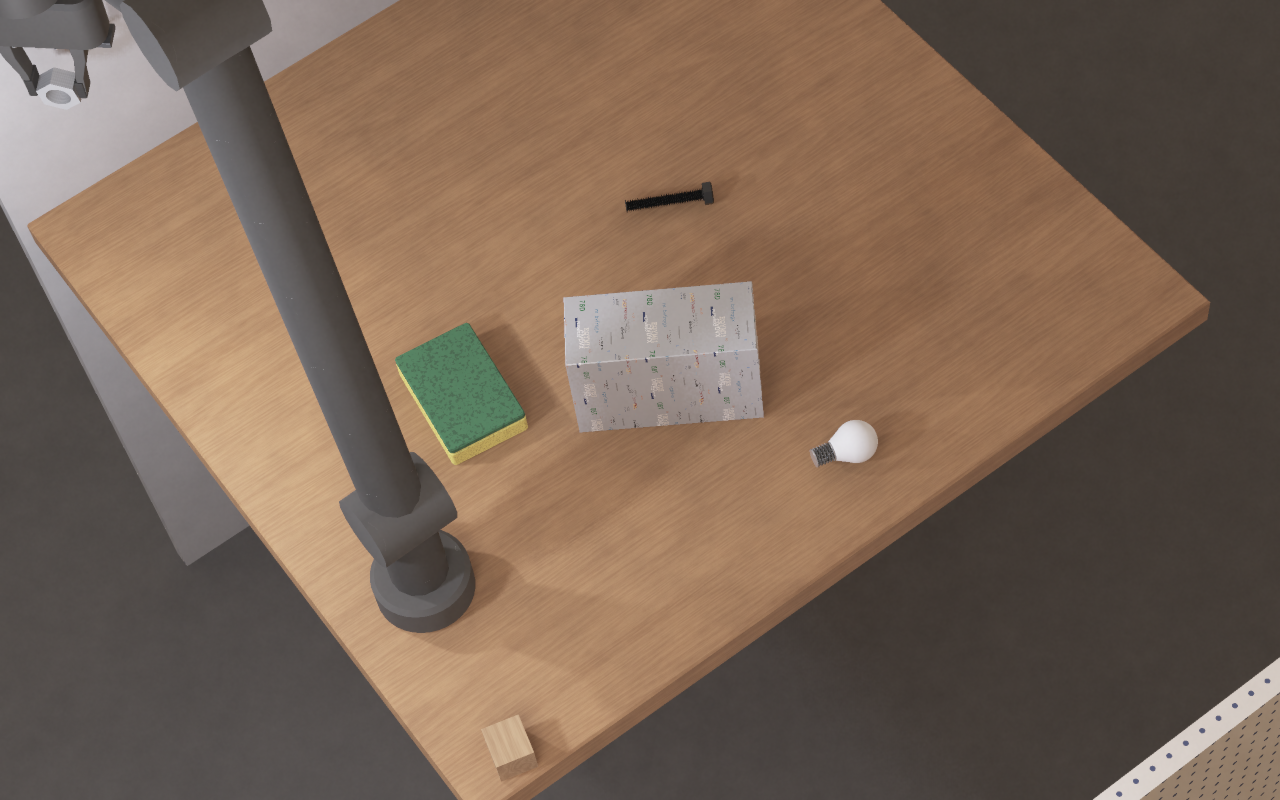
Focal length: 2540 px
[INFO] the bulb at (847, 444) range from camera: 2.05 m.
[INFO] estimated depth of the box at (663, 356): 2.02 m.
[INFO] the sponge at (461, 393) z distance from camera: 2.12 m.
